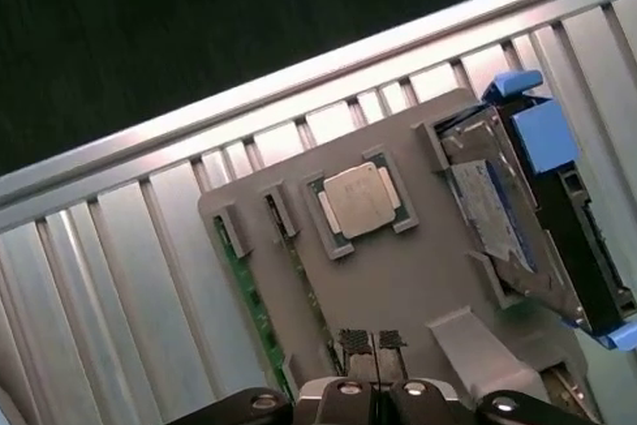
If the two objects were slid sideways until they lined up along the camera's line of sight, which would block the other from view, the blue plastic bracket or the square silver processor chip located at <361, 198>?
the blue plastic bracket

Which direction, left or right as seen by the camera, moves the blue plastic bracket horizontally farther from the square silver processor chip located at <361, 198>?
right

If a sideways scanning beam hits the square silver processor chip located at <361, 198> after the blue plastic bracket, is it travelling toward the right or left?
left

